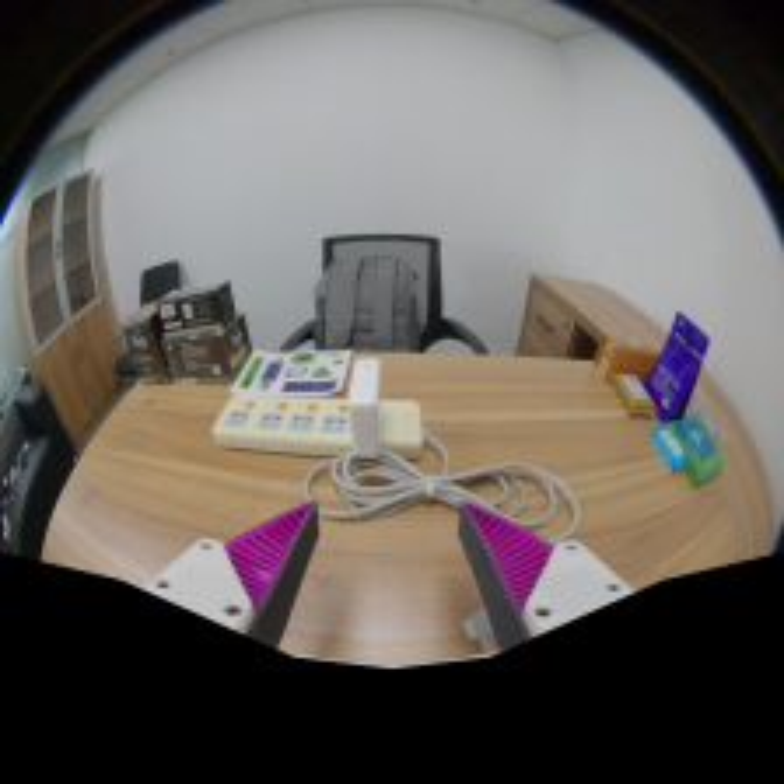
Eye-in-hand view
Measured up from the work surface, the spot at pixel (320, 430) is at 29 mm.
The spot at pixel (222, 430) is 31 mm above the work surface.
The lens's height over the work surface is 276 mm.
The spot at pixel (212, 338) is 89 mm above the work surface.
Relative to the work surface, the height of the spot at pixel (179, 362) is 50 mm.
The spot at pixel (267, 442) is 19 mm above the work surface.
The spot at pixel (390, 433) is 29 mm above the work surface.
